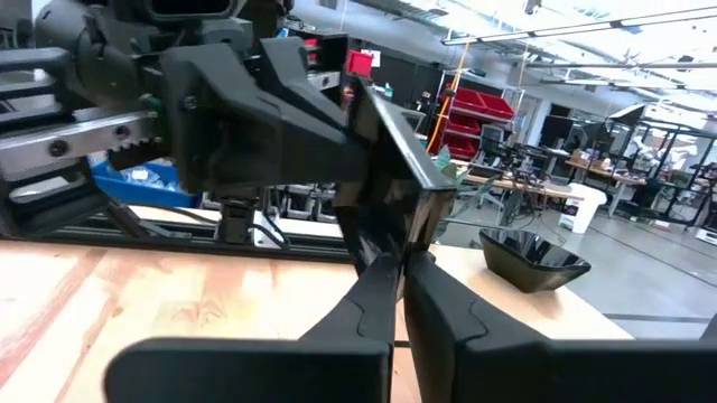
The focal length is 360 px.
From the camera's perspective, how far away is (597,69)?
5.038 m

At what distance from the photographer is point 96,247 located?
53.2 centimetres

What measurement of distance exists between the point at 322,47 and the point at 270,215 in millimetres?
557

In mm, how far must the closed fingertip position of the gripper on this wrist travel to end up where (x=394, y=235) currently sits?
10

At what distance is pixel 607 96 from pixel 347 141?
626.0cm

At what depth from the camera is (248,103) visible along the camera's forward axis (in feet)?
0.426

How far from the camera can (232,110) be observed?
130mm

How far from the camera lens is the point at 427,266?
0.092 metres

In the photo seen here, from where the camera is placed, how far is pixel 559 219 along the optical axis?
4.138 meters

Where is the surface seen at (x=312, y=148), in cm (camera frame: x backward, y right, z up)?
(-13.1, -1.7, 2.0)

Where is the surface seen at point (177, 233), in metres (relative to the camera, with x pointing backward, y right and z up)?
(-0.581, -0.295, -0.047)

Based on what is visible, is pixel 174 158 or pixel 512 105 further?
pixel 512 105

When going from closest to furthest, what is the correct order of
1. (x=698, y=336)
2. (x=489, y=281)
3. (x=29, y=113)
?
(x=29, y=113) < (x=489, y=281) < (x=698, y=336)

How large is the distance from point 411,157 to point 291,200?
7.517 ft

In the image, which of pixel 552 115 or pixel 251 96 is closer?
pixel 251 96

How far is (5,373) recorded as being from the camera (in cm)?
32.1

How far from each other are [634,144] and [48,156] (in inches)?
250.63

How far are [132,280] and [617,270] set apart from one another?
4.299 metres

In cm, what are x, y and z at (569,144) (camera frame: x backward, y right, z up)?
(-494.2, 288.9, 82.2)

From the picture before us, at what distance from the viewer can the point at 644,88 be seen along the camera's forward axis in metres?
4.960

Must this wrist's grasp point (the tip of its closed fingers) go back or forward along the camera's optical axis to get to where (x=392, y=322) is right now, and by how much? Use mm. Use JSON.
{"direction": "back", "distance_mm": 45}

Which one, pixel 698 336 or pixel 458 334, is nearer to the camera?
pixel 458 334

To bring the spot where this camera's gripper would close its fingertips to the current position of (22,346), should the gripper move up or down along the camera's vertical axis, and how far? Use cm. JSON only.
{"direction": "down", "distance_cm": 12.0}

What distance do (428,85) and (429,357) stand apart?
202.67 inches

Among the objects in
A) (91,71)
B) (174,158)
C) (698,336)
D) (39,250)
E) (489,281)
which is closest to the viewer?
(174,158)

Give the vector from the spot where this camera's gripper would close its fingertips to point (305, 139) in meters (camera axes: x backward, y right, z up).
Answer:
(-0.021, -0.030, 0.042)

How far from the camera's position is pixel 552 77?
16.723 feet
